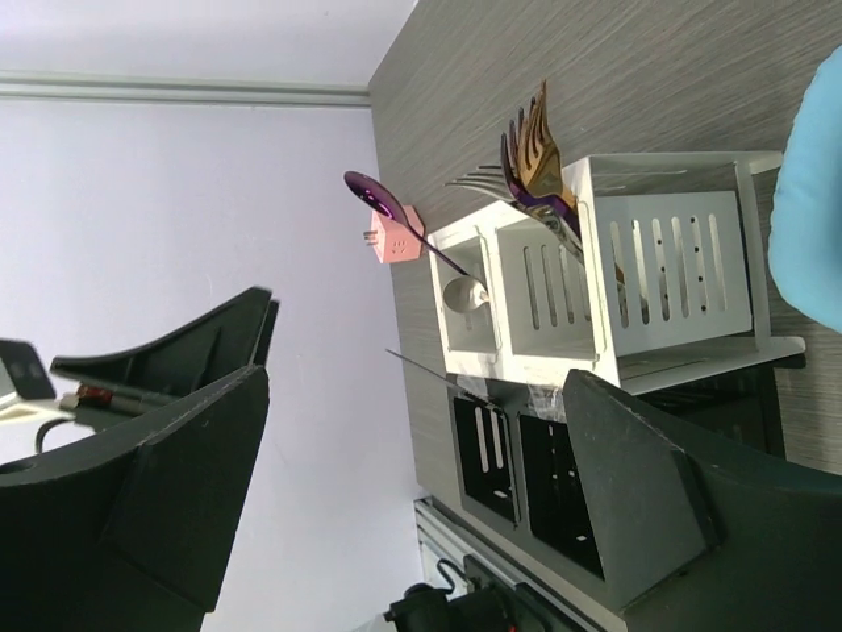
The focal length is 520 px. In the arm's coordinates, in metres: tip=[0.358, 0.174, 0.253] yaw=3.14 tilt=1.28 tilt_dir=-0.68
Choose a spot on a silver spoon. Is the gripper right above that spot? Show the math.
Silver spoon: at (463, 295)
Going straight down, the gripper lands: right of the picture
Offset right in the picture ≈ -0.211 m
Offset up in the picture ≈ -0.021 m
Picture right, in the arm's axes = (cos(yaw), sin(yaw)) = (cos(3.14), sin(3.14)) = (-1.000, 0.002)
Picture up, in the arm's axes = (-sin(yaw), cos(yaw)) = (-0.002, -1.000)
Move = offset right × picture right + offset up × picture up = -0.211 × (-1.000, 0.002) + (-0.021) × (-0.002, -1.000) = (0.211, 0.021) m
Goal = tip + move = (0.358, 0.174) + (0.211, 0.021) = (0.569, 0.195) m
Distance to move = √(0.211² + 0.021²) = 0.212 m
Lined up (within 0.02 m)? 0.212 ≥ 0.02, so no
